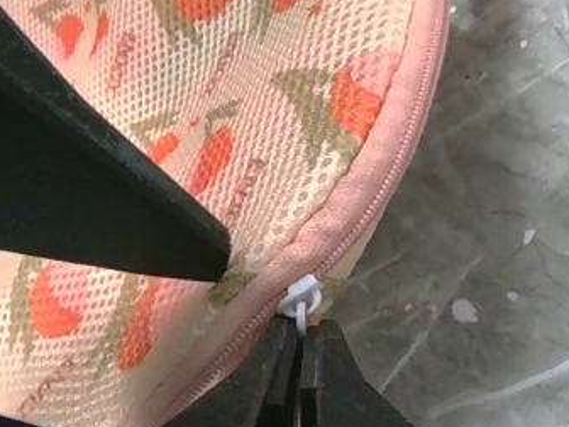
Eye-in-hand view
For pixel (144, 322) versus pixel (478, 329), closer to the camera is pixel (144, 322).
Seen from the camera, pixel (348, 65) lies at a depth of 157 mm.
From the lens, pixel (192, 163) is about 175 mm away.
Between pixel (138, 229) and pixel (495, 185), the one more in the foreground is pixel (138, 229).
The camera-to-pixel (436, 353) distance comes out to 215 mm.
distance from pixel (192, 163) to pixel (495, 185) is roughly 93 mm
